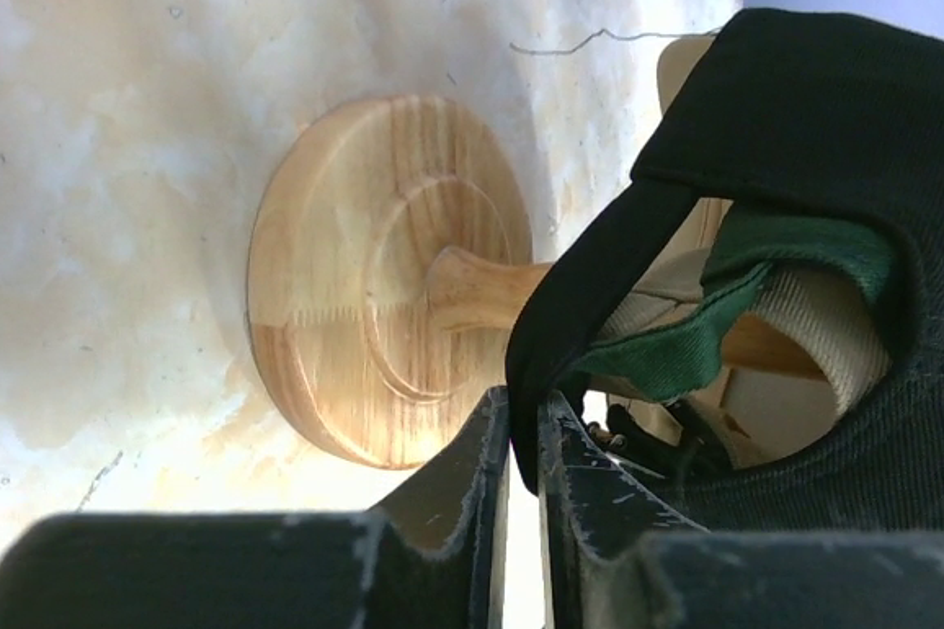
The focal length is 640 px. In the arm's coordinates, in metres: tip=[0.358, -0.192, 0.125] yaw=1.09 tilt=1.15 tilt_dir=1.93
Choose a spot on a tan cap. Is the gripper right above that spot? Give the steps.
Tan cap: at (827, 339)
Spot straight below the gripper: (262, 362)
Gap right in the image ≈ 0.033 m
Gap up in the image ≈ 0.017 m
Image right, in the arm's axes = (cos(yaw), sin(yaw)) = (cos(1.09), sin(1.09)) = (0.462, 0.887)
Image up, in the arm's axes = (-sin(yaw), cos(yaw)) = (-0.887, 0.462)
Move = gap right × image right + gap up × image up = 0.033 × (0.462, 0.887) + 0.017 × (-0.887, 0.462) = (0.000, 0.037) m
Target = tip + move = (0.358, -0.192) + (0.000, 0.037) = (0.358, -0.155) m
Distance to move = √(0.000² + 0.037²) = 0.037 m
Lined up (within 0.02 m)? 0.037 ≥ 0.02, so no
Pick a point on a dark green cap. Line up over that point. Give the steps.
Dark green cap: at (745, 296)
Spot straight below the gripper: (262, 362)
Gap right in the image ≈ 0.030 m
Gap up in the image ≈ 0.026 m
Image right, in the arm's axes = (cos(yaw), sin(yaw)) = (cos(1.09), sin(1.09)) = (0.462, 0.887)
Image up, in the arm's axes = (-sin(yaw), cos(yaw)) = (-0.887, 0.462)
Move = gap right × image right + gap up × image up = 0.030 × (0.462, 0.887) + 0.026 × (-0.887, 0.462) = (-0.009, 0.039) m
Target = tip + move = (0.358, -0.192) + (-0.009, 0.039) = (0.349, -0.153) m
Distance to move = √((-0.009)² + 0.039²) = 0.040 m
Lined up to begin with (within 0.02 m)? 0.040 ≥ 0.02, so no
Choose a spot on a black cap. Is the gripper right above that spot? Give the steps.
Black cap: at (840, 128)
Spot straight below the gripper: (262, 362)
Gap right in the image ≈ 0.039 m
Gap up in the image ≈ 0.063 m
Image right, in the arm's axes = (cos(yaw), sin(yaw)) = (cos(1.09), sin(1.09)) = (0.462, 0.887)
Image up, in the arm's axes = (-sin(yaw), cos(yaw)) = (-0.887, 0.462)
Move = gap right × image right + gap up × image up = 0.039 × (0.462, 0.887) + 0.063 × (-0.887, 0.462) = (-0.038, 0.064) m
Target = tip + move = (0.358, -0.192) + (-0.038, 0.064) = (0.320, -0.128) m
Distance to move = √((-0.038)² + 0.064²) = 0.074 m
Lined up (within 0.02 m)? 0.074 ≥ 0.02, so no
